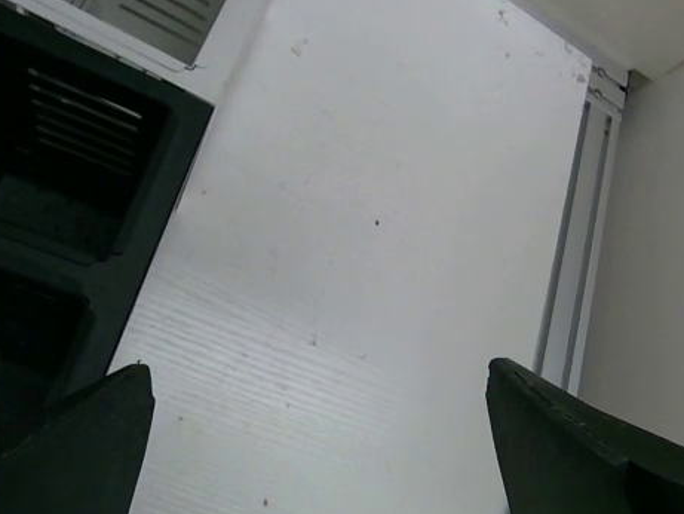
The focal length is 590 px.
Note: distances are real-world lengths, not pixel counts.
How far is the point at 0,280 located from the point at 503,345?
35.2 cm

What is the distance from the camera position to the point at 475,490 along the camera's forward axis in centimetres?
41.0

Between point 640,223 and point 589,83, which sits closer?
point 640,223

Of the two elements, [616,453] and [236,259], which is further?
[236,259]

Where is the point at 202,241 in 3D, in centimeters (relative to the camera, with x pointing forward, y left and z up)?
(38.2, 9.0, 1.0)

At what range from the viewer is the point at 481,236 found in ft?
1.569

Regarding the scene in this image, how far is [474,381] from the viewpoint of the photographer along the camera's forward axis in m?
0.436

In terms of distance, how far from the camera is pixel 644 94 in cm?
63.8

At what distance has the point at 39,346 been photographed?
0.306 metres

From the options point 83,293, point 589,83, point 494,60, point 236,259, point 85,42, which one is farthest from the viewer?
point 589,83

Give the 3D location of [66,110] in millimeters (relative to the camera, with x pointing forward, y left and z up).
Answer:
(281, 131, 69)

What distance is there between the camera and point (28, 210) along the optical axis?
12.73 inches

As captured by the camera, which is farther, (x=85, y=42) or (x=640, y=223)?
(x=640, y=223)

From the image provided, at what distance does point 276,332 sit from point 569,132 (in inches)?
13.78

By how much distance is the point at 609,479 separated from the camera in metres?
0.080

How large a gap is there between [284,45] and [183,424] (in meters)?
0.285

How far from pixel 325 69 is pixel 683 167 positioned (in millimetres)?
342

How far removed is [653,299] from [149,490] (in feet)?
1.400

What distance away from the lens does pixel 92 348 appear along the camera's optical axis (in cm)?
21.7

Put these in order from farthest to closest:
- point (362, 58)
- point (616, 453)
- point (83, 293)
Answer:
point (362, 58)
point (83, 293)
point (616, 453)

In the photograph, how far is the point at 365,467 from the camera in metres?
0.382

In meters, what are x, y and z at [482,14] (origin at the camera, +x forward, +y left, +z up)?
(0.554, -0.130, 0.223)

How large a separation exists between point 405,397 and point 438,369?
0.116 feet
